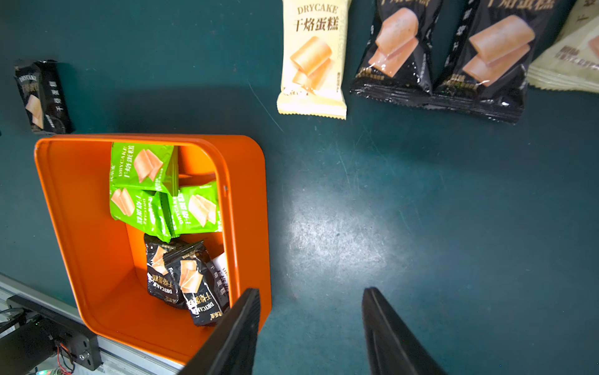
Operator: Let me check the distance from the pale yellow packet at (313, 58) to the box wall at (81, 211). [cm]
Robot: 25.8
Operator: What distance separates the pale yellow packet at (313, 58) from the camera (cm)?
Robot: 15.0
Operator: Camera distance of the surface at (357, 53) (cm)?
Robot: 15.4
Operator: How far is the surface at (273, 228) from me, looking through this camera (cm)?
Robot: 20.2
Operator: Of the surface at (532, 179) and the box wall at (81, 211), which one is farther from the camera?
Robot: box wall at (81, 211)
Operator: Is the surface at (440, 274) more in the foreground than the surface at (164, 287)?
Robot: Yes.
